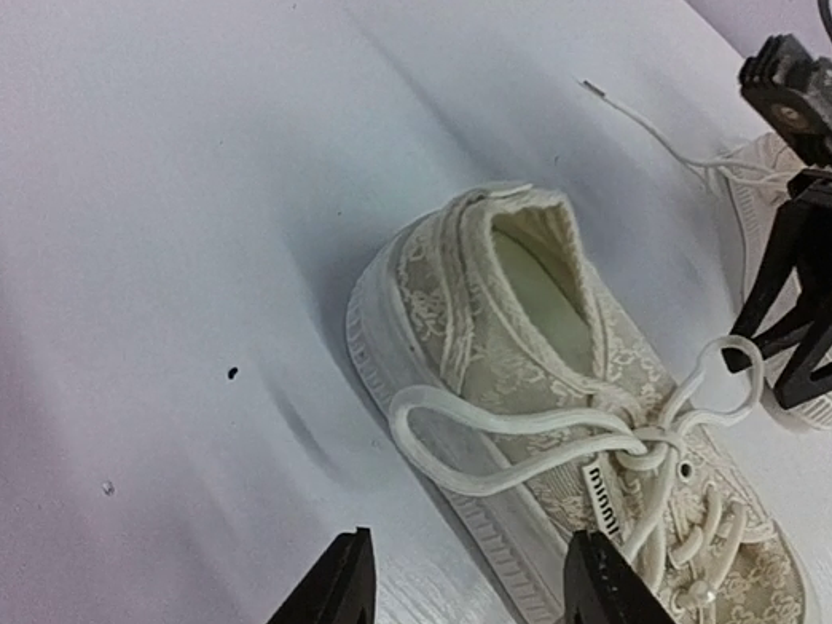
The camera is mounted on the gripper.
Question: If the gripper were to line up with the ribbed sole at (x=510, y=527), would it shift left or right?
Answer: right

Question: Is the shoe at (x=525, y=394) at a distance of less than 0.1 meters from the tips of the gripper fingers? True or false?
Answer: true

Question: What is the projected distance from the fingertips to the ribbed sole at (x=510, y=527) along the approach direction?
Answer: 0.049 meters

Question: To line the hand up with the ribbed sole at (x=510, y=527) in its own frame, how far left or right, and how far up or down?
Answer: 0.010 meters to the right, then 0.054 meters down

